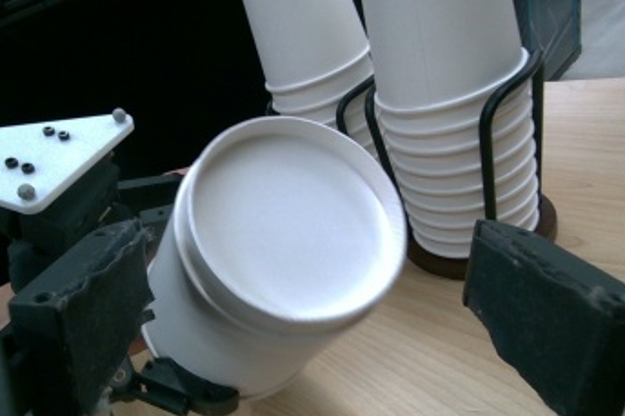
Question: Considering the gripper fingers open to 40 mm, is the smooth matt paper cup located at (275, 267) narrow enough to fit between them?
Answer: no

Question: Where is the smooth matt paper cup located at (275, 267) relative to the top cup located at (446, 49) in the image, left or right?
Answer: left

Question: Which is it for the top cup located at (446, 49) to reach the smooth matt paper cup located at (275, 267): farther from the camera, or closer to it?
Answer: closer

Question: With the smooth matt paper cup located at (275, 267) as the reference, is the top cup located at (446, 49) down or up on screen?
Answer: up

